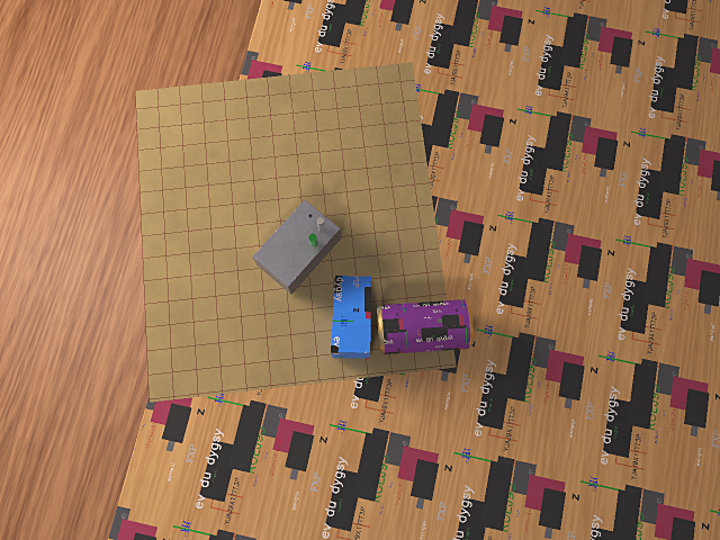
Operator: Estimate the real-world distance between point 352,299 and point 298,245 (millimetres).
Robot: 104mm.
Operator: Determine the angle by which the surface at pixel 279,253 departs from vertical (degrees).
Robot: 90 deg.
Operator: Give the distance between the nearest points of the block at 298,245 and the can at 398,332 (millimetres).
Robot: 108mm.
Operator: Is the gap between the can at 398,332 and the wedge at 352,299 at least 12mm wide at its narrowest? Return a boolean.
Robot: False
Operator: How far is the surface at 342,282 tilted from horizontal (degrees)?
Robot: 28 deg.
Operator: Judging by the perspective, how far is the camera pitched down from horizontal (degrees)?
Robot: 76 deg.
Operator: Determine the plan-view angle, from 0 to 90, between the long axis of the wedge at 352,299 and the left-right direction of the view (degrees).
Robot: 89 deg.
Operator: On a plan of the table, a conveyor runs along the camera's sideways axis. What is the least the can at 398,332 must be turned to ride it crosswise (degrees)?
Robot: 87 deg.
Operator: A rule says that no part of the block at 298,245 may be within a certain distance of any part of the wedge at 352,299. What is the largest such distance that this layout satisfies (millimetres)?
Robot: 29mm.
